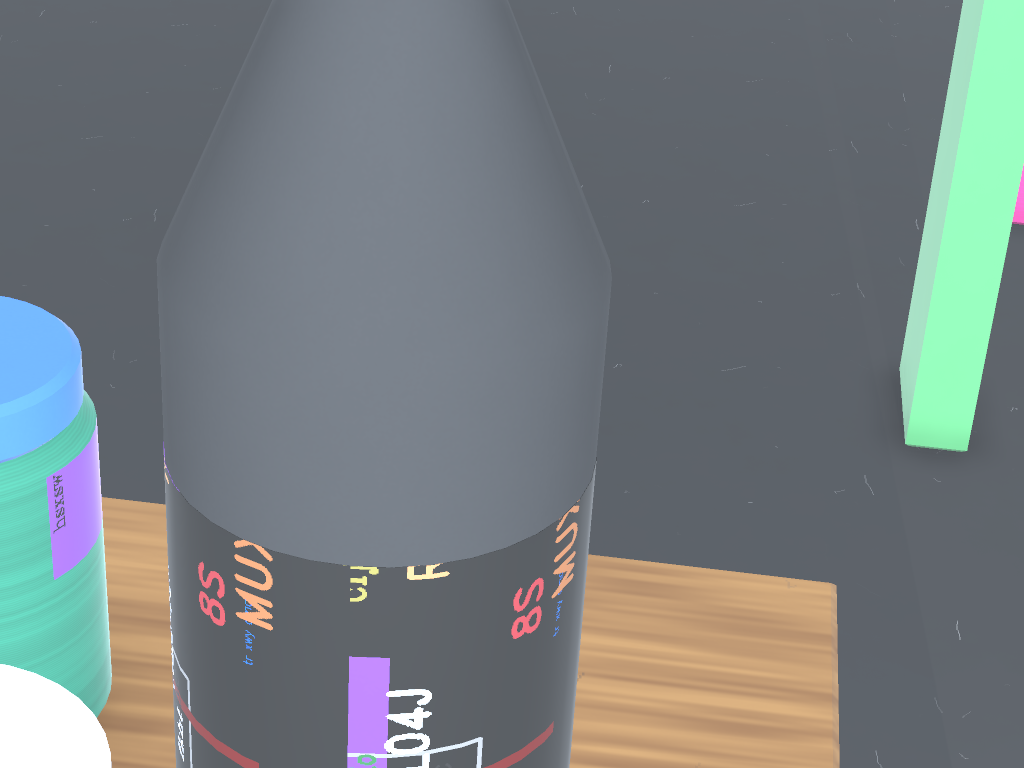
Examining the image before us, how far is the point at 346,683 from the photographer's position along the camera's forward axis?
0.339 meters

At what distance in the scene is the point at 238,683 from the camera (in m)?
0.348

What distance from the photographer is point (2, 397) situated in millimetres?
452

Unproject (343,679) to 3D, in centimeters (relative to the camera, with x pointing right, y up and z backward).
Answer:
(-2.8, -4.9, -33.8)

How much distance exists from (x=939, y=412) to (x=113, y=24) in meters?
1.303

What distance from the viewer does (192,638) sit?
13.94 inches

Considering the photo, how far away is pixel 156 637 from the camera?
1.802 ft

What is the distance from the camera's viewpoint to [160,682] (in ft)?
1.749

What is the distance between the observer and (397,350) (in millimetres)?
308

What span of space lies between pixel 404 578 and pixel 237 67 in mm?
2247

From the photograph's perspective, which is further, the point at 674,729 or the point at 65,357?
the point at 674,729

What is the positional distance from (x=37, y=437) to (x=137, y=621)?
0.361ft

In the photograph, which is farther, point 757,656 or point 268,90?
point 757,656

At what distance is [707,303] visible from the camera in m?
2.040

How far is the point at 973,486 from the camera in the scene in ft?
5.814

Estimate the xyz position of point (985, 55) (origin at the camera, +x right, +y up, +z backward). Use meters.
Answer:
(0.380, 0.264, -1.632)

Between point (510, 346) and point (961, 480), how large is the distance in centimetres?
152.0

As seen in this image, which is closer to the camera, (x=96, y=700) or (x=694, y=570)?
(x=96, y=700)

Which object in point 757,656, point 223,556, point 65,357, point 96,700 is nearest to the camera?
point 223,556

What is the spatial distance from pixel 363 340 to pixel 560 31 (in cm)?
241.7

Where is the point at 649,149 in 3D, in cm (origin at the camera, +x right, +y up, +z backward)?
(16.0, 27.2, -236.3)

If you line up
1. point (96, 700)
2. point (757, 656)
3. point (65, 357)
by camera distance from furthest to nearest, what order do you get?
point (757, 656), point (96, 700), point (65, 357)

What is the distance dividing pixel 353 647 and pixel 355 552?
19 millimetres
